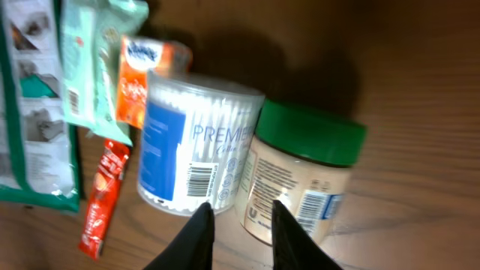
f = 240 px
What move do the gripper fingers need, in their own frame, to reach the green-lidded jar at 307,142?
right: 37 millimeters; up: 13 millimeters; forward: 45 millimeters
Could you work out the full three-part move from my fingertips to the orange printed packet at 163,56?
left: 58 millimeters; up: 48 millimeters; forward: 122 millimeters
